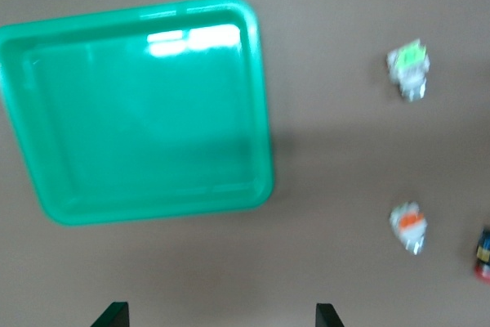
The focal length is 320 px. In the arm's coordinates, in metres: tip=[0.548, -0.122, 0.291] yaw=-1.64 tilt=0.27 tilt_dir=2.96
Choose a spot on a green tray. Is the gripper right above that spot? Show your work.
Green tray: at (136, 105)
Where the gripper would land: (241, 160)
Offset right in the image: about -0.140 m
Offset up in the image: about 0.079 m
Image right, in the arm's axes = (cos(yaw), sin(yaw)) = (cos(-1.64), sin(-1.64)) = (-0.069, -0.998)
Image up, in the arm's axes = (-sin(yaw), cos(yaw)) = (0.998, -0.069)
Move = offset right * image right + offset up * image up = -0.140 * (-0.069, -0.998) + 0.079 * (0.998, -0.069) = (0.089, 0.134) m
Target = tip + move = (0.548, -0.122) + (0.089, 0.134) = (0.637, 0.012) m
Length of the move = sqrt(0.089^2 + 0.134^2) = 0.161 m
Lined up (within 0.02 m)? 0.161 >= 0.02, so no
